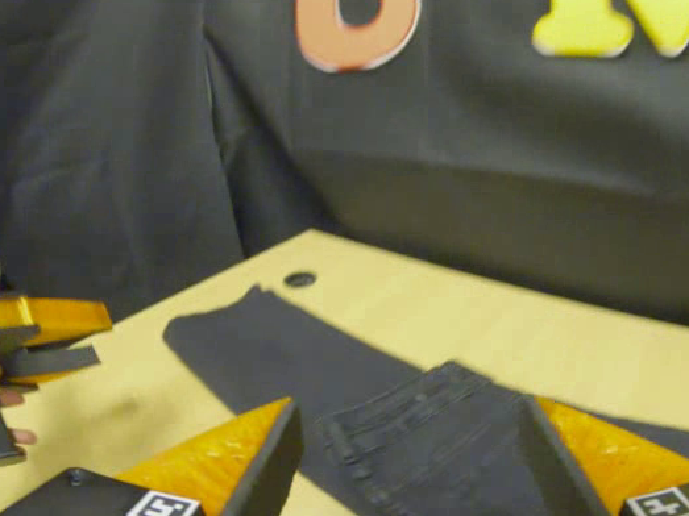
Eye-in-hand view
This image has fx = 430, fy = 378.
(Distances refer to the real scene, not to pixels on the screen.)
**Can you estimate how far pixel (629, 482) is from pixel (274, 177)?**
0.824 m.

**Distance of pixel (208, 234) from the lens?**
0.841 m.

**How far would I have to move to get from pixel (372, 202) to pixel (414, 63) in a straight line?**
0.274 m.

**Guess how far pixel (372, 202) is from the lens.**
0.719 m.

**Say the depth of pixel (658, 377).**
0.377 m.

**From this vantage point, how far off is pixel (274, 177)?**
0.830 m.

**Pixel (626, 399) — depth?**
0.360 m.

